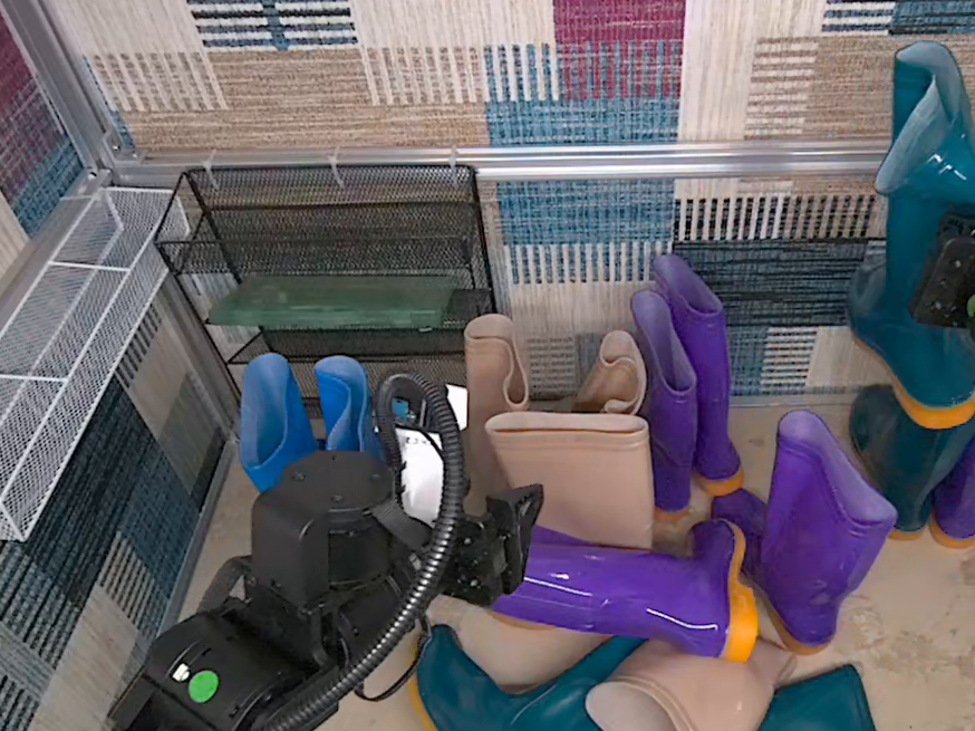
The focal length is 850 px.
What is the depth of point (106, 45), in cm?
86.4
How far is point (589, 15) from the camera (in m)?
0.85
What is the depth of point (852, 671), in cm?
93.3
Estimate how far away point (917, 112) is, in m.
0.60
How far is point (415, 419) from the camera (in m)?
0.51
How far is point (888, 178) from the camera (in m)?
0.61
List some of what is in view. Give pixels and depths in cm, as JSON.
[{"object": "black wire shelf rack", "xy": [385, 268], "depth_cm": 109.5}, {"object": "green pad on shelf", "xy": [271, 300], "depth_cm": 100.0}]
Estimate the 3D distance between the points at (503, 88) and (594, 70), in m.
0.10
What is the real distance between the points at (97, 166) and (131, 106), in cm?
7.7
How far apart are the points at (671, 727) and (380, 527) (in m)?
0.41
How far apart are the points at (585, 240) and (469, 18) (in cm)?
29.5
